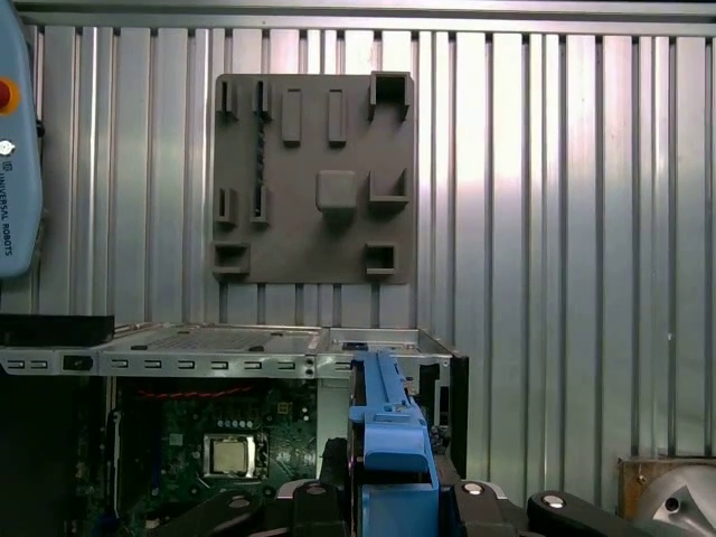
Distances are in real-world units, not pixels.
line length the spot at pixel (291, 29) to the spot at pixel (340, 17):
5.4 cm
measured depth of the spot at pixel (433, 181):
46.8 cm
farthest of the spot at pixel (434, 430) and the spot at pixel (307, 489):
the spot at pixel (434, 430)
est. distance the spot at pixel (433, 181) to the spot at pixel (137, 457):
39.1 cm
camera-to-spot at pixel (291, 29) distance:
46.8 cm
